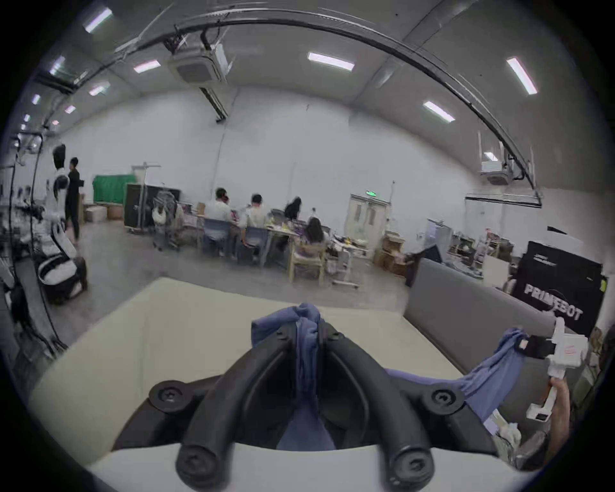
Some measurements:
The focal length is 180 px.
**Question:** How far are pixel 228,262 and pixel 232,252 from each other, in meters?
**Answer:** about 0.25 metres

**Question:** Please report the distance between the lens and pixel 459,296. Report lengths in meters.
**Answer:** about 0.85 metres

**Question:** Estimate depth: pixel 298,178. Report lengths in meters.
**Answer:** about 5.64 metres

